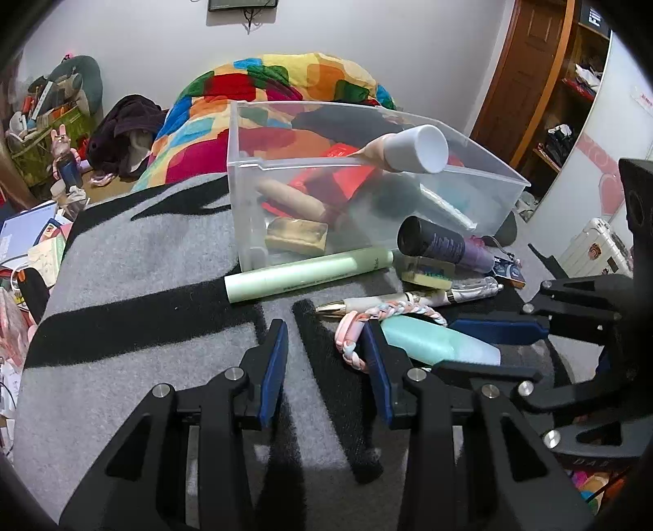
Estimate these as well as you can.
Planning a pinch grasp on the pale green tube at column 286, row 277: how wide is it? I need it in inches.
Maybe 0.6 inches.

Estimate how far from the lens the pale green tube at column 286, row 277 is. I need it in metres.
0.137 metres, roughly.

